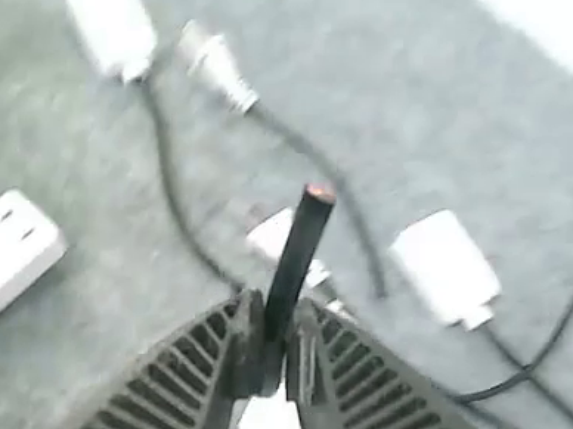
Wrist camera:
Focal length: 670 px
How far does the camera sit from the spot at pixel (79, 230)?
approx. 33.5 cm
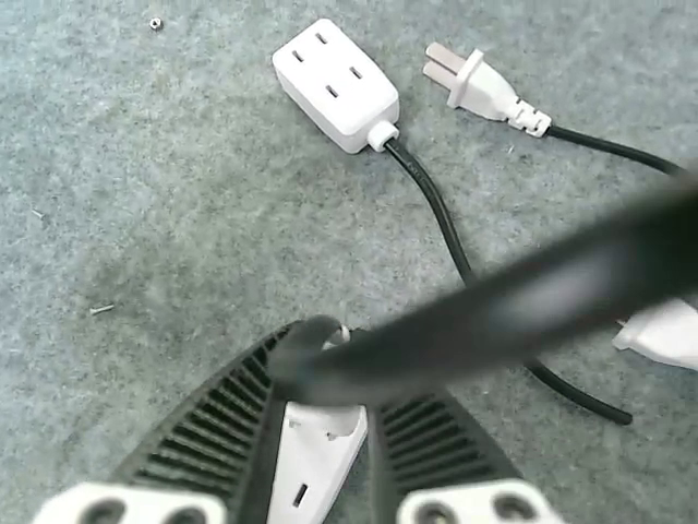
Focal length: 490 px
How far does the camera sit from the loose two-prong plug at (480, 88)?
approx. 20.9 cm
